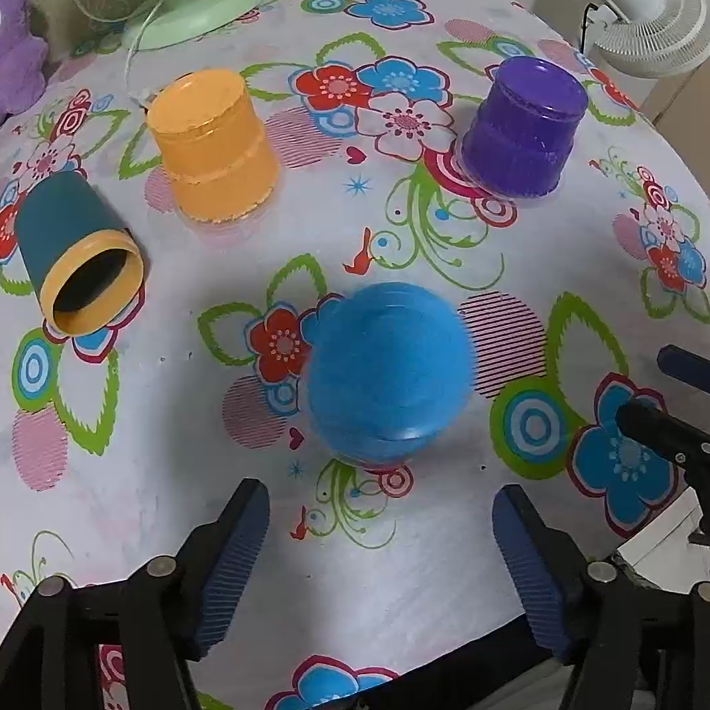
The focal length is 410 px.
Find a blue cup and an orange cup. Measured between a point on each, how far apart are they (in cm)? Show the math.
Blue cup: at (389, 373), depth: about 12.7 cm
Orange cup: at (219, 160), depth: about 17.3 cm
Gap in the image plane: about 13.7 cm
Depth gap = 17.3 - 12.7 = 4.6 cm
Total distance = sqrt(gap in the image plane^2 + depth gap^2) = sqrt(13.7^2 + 4.6^2) = 14.5 cm
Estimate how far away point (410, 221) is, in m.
0.227
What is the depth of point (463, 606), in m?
0.186
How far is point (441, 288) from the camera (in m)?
0.220
